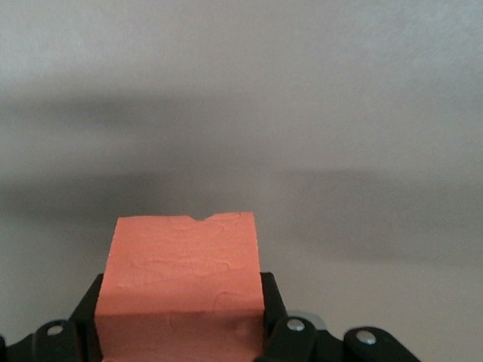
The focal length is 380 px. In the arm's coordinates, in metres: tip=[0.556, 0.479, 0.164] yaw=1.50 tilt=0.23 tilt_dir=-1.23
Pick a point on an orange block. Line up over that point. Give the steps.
Orange block: at (181, 305)
Going straight down, the gripper lands at: (185, 288)
Error right in the image ≈ 0.010 m
Error up in the image ≈ 0.019 m, ignoring height (the point only appears below the landing spot because of the viewpoint)
Image right, in the arm's axes = (cos(yaw), sin(yaw)) = (cos(1.50), sin(1.50)) = (0.071, 0.997)
Image up, in the arm's axes = (-sin(yaw), cos(yaw)) = (-0.997, 0.071)
Move = error right × image right + error up × image up = 0.010 × (0.071, 0.997) + 0.019 × (-0.997, 0.071) = (-0.018, 0.011) m
New position = tip + move = (0.556, 0.479) + (-0.018, 0.011) = (0.538, 0.490) m
Distance to move = √((-0.018)² + 0.011²) = 0.021 m
Lined up before moving (within 0.02 m)? 0.021 ≥ 0.02, so no
